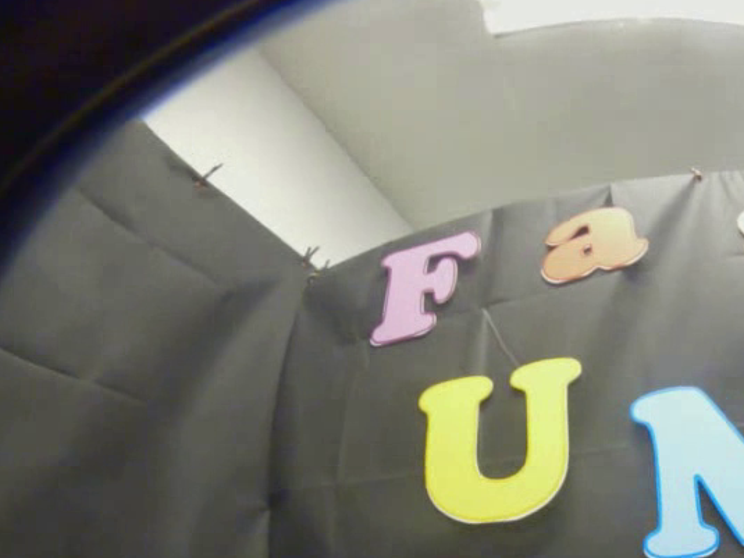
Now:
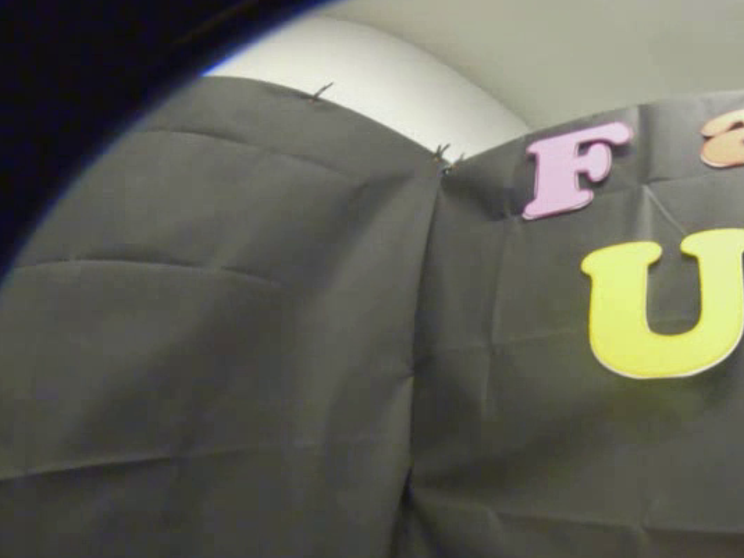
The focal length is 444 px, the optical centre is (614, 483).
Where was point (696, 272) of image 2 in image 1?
[523, 408]
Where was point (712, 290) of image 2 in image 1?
[538, 428]
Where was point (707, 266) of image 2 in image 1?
[533, 402]
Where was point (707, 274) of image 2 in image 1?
[533, 411]
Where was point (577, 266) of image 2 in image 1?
[416, 402]
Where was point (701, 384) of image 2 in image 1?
[533, 524]
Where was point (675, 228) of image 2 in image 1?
[507, 359]
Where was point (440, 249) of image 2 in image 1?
[296, 372]
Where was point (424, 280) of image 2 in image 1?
[281, 404]
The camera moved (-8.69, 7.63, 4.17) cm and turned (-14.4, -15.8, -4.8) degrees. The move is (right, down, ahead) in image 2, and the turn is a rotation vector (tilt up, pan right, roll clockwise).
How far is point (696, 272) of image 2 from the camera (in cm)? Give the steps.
Match in image 1: (523, 408)
Lens distortion: too large to triangulate
Depth by eye ≈ 80.8 cm
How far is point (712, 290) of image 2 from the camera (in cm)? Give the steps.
Match in image 1: (538, 428)
Lens distortion: too large to triangulate
Depth by eye ≈ 77.8 cm
